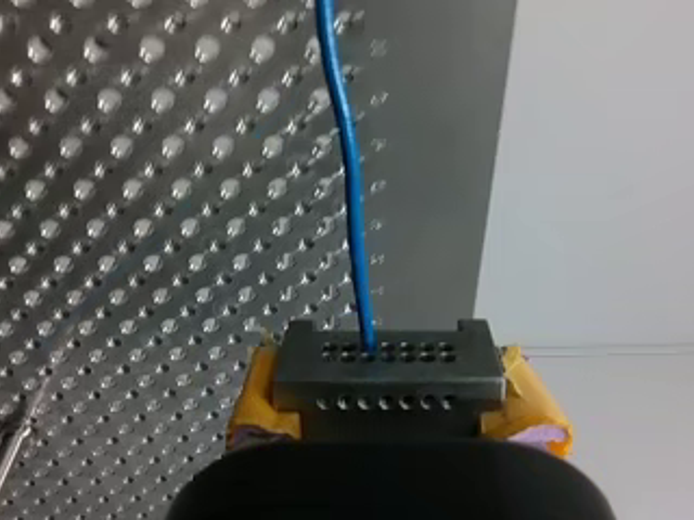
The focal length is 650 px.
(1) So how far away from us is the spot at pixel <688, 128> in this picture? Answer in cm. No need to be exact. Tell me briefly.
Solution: The distance between the lens and the spot at pixel <688, 128> is 38 cm.
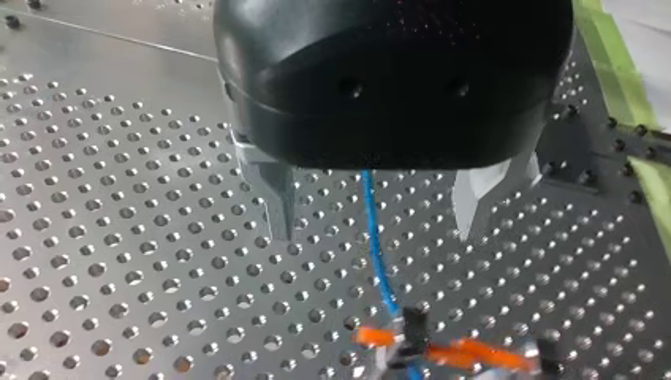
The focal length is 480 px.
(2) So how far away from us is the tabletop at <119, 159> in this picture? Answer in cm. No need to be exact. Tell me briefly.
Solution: The distance between the lens and the tabletop at <119, 159> is 31 cm.
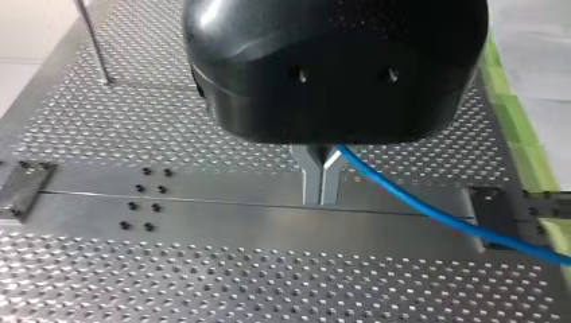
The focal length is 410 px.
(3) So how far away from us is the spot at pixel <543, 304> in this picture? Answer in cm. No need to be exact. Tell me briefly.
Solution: The distance between the lens and the spot at pixel <543, 304> is 47 cm.
